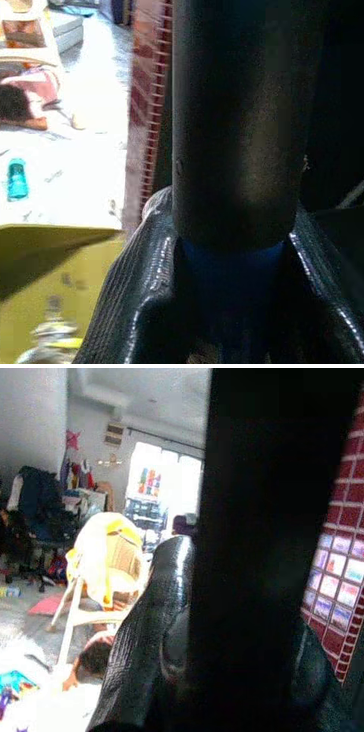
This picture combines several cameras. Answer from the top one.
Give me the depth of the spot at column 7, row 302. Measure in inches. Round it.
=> About 23 inches from the camera.
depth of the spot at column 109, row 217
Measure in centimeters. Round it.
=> Estimated at 119 centimeters.
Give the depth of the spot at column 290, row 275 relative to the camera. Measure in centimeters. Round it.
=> 6 centimeters, roughly.
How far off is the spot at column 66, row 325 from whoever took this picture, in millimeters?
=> Approximately 582 millimeters.
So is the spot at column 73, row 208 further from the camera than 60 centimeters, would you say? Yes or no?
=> yes
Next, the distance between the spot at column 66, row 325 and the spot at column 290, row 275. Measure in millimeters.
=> About 616 millimeters apart.
